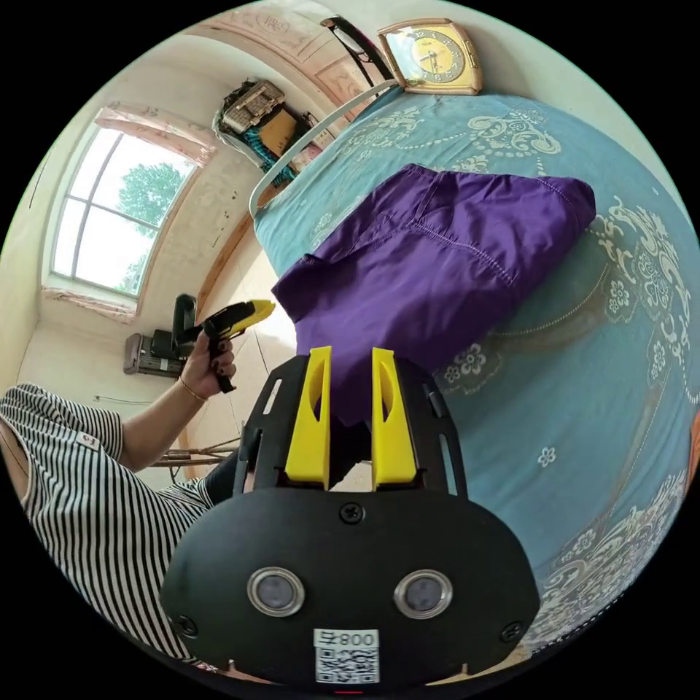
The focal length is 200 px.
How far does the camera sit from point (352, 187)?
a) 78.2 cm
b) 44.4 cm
b
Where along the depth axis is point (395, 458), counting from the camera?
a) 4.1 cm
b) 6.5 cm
b
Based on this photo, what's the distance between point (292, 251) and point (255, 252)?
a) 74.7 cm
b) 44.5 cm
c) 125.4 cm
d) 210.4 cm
d
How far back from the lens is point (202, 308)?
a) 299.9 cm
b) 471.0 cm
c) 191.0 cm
a
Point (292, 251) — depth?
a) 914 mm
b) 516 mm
b
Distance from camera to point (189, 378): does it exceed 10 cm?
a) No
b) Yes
b
